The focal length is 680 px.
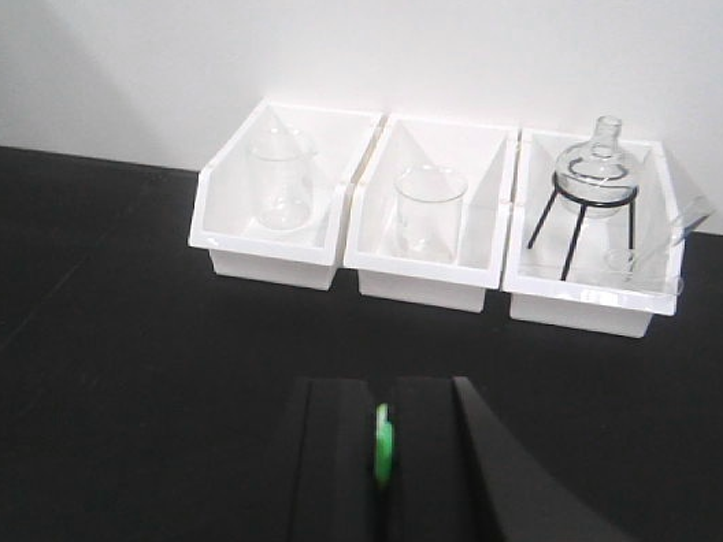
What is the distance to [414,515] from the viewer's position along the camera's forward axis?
0.285 ft

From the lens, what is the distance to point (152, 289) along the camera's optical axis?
28.59 inches

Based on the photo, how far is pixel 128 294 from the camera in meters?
0.718

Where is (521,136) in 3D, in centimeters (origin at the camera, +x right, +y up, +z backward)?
(18.5, 15.7, -77.4)

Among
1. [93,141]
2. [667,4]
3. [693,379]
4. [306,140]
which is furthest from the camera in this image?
[93,141]

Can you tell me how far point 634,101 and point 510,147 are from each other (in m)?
0.145

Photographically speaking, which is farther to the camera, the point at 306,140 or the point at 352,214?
the point at 306,140

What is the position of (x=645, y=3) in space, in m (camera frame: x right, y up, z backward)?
(0.288, 0.272, -0.675)

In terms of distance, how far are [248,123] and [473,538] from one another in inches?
29.56

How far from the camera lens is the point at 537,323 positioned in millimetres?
685

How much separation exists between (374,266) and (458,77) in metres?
0.261

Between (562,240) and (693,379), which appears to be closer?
(693,379)

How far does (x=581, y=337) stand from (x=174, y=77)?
57.6 centimetres

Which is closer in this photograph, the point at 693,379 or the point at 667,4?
the point at 693,379

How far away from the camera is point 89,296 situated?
2.357 feet

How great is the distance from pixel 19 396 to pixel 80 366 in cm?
5.4

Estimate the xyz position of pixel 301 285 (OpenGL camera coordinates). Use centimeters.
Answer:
(-6.4, -1.5, -72.5)

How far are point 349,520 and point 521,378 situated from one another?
56.4 centimetres

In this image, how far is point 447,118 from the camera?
0.802 metres

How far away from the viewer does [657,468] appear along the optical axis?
0.550 m

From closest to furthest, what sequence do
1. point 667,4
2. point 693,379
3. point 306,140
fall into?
point 693,379 → point 667,4 → point 306,140

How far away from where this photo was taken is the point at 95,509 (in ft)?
1.713

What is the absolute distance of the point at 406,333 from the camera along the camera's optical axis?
672mm
